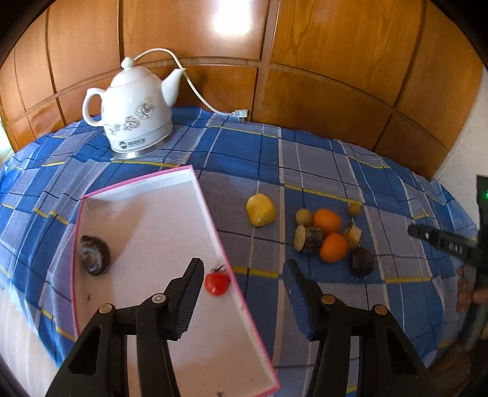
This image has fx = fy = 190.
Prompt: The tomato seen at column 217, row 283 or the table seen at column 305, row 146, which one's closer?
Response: The tomato, it seems.

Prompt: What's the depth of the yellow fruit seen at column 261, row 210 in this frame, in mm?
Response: The depth is 244mm.

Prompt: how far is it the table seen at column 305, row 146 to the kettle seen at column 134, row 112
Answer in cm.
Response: My estimate is 36.6cm.

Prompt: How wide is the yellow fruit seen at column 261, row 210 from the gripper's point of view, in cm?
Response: My estimate is 3.9cm.

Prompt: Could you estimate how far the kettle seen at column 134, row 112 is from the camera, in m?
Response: 0.255m from the camera.

